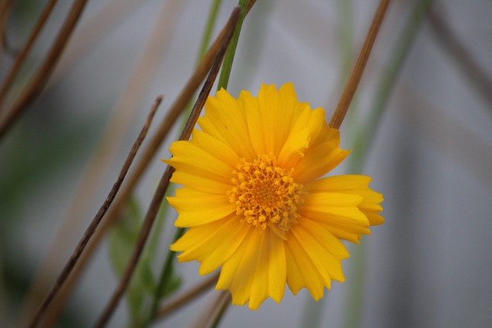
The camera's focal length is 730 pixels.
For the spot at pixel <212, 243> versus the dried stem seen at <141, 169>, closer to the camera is the spot at pixel <212, 243>.
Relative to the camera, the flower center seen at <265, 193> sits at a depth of 0.16 meters.
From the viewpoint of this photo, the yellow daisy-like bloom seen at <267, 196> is 0.16 meters away.
